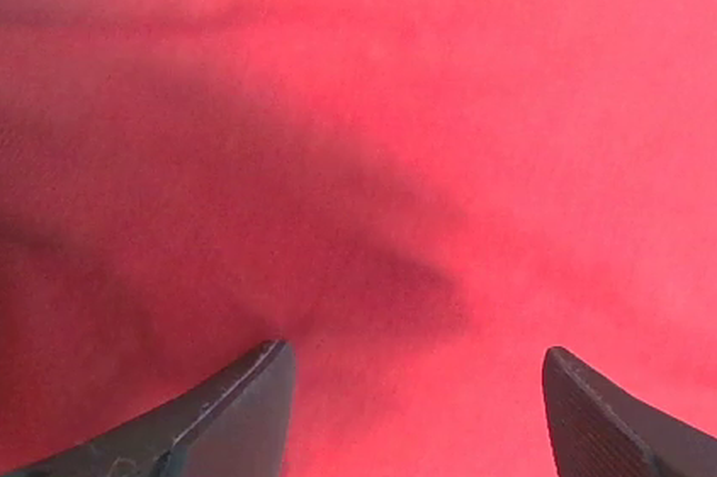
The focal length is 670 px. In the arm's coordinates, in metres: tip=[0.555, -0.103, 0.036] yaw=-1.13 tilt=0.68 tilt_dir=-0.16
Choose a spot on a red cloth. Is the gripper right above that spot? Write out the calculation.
Red cloth: pixel (437, 123)
Spot straight below the gripper: (384, 330)
Offset right in the image ≈ 0.012 m
Offset up in the image ≈ 0.049 m
Image right, in the arm's axes = (cos(yaw), sin(yaw)) = (cos(-1.13), sin(-1.13)) = (0.427, -0.904)
Image up, in the arm's axes = (-sin(yaw), cos(yaw)) = (0.904, 0.427)
Move = offset right × image right + offset up × image up = 0.012 × (0.427, -0.904) + 0.049 × (0.904, 0.427) = (0.049, 0.010) m
Goal = tip + move = (0.555, -0.103) + (0.049, 0.010) = (0.604, -0.093) m
Length of the move = √(0.049² + 0.010²) = 0.050 m
Lined up (within 0.02 m)? 0.050 ≥ 0.02, so no
